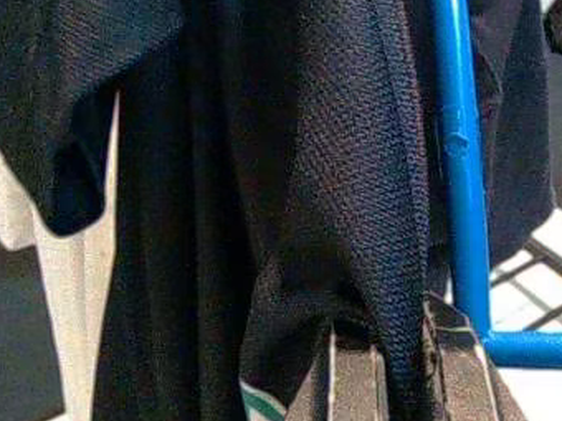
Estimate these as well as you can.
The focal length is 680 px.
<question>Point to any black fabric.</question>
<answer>(306, 146)</answer>
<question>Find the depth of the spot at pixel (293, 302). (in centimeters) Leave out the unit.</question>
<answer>10.2</answer>
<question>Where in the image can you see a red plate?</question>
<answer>Not in view</answer>
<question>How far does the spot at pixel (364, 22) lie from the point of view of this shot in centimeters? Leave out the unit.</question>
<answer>8.8</answer>
